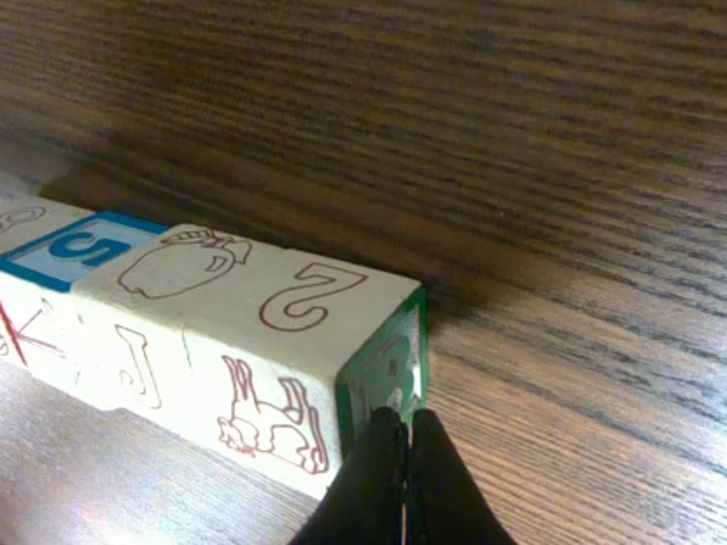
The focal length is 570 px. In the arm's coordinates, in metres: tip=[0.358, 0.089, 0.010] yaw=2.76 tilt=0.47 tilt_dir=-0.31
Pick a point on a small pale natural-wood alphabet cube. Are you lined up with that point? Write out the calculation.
Small pale natural-wood alphabet cube: at (260, 337)
Spot straight below the gripper: (443, 373)
Gap right in the image ≈ -0.022 m
Gap up in the image ≈ 0.017 m
Image right, in the arm's axes = (cos(yaw), sin(yaw)) = (cos(2.76), sin(2.76)) = (-0.928, 0.372)
Image up, in the arm's axes = (-sin(yaw), cos(yaw)) = (-0.372, -0.928)
Move = gap right * image right + gap up * image up = -0.022 * (-0.928, 0.372) + 0.017 * (-0.372, -0.928) = (0.014, -0.024) m
New position = tip + move = (0.358, 0.089) + (0.014, -0.024) = (0.372, 0.065) m
Distance to move = sqrt(0.014^2 + (-0.024)^2) = 0.028 m
Lined up (within 0.02 m)? 0.028 >= 0.02, so no
